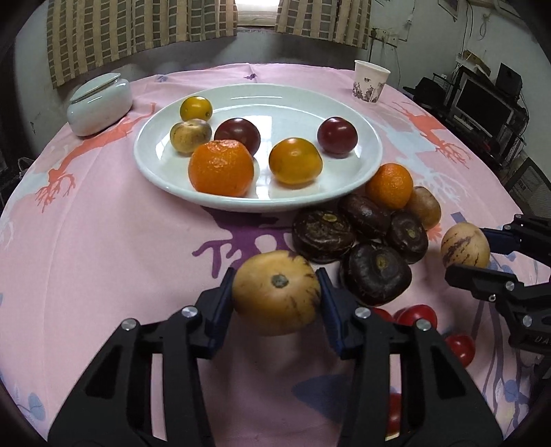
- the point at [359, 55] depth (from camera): 84 centimetres
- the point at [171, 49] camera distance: 63 centimetres
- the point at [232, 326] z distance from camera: 11 centimetres
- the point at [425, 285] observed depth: 13 centimetres
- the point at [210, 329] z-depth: 7 centimetres
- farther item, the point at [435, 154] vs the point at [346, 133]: The point at [435, 154]
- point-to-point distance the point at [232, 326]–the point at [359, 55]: 129 centimetres
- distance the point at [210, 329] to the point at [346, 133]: 19 centimetres
